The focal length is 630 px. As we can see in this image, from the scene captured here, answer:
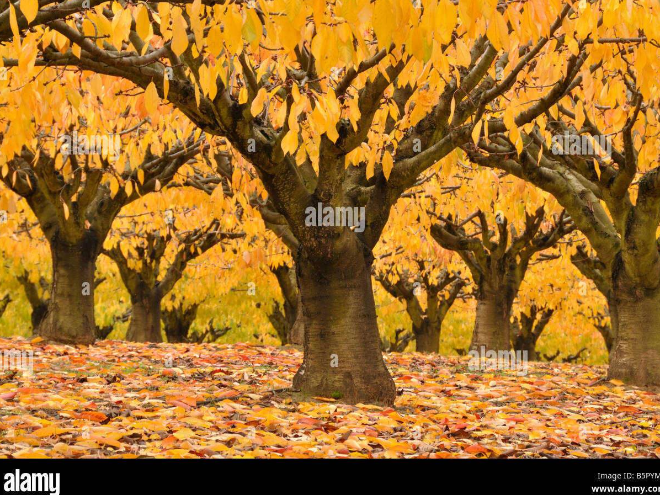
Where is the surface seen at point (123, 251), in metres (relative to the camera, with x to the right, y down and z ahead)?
(-5.08, 0.11, 15.59)

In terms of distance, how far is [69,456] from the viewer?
398cm

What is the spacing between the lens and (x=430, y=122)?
652 cm

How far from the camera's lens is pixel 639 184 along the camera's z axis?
8298 millimetres

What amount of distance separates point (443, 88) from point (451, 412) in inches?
133

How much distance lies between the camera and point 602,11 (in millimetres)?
5918

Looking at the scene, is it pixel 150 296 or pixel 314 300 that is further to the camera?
pixel 150 296

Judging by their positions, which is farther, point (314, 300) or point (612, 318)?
point (612, 318)

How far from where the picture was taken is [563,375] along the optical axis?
35.1ft

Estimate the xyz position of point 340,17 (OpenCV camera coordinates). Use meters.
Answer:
(0.07, -1.47, 4.02)

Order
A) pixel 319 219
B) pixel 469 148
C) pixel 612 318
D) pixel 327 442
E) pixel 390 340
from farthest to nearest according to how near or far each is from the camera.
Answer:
pixel 390 340 → pixel 612 318 → pixel 469 148 → pixel 319 219 → pixel 327 442

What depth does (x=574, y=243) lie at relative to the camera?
50.1ft

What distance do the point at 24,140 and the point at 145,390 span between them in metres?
3.11

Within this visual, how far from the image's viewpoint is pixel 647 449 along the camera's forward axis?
511 cm

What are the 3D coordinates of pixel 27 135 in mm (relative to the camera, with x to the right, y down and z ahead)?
(-3750, -1388, 7860)

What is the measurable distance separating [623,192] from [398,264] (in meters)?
9.87

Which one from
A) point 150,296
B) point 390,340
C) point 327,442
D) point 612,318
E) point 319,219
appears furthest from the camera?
point 390,340

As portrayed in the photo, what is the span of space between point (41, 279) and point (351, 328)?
69.0 feet

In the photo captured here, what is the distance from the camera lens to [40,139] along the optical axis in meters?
10.4

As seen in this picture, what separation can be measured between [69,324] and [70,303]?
0.36 meters

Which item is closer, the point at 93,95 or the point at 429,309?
the point at 93,95

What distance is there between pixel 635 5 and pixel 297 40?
3.12 metres

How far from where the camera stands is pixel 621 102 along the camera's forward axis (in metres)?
5.94
